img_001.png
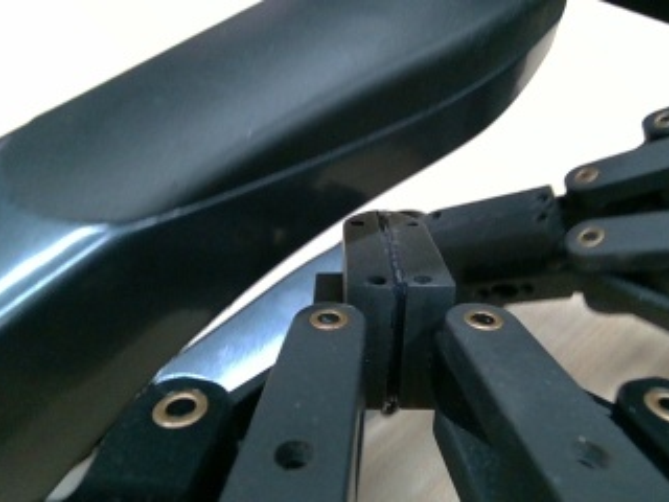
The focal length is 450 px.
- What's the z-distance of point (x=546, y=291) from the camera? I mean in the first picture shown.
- Around 10.2 cm
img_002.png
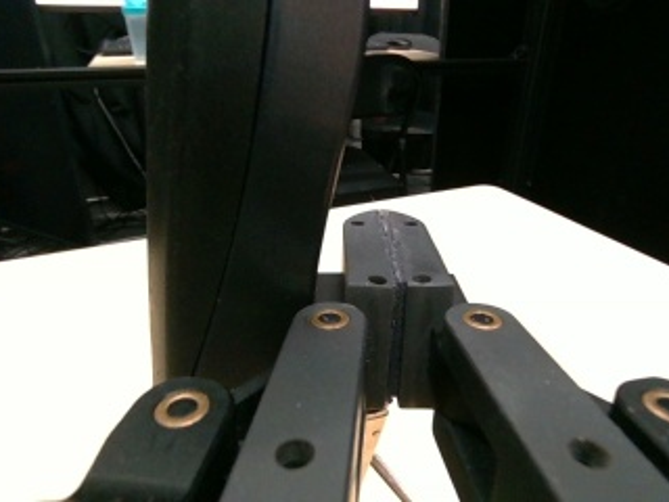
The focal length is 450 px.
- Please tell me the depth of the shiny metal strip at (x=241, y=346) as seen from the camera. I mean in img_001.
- Around 11.7 cm
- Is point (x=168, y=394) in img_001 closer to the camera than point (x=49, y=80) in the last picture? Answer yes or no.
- Yes
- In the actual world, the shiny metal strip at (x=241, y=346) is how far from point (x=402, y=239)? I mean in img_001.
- Around 5.2 cm
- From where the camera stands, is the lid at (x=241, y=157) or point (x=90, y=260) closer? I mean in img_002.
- The lid at (x=241, y=157)
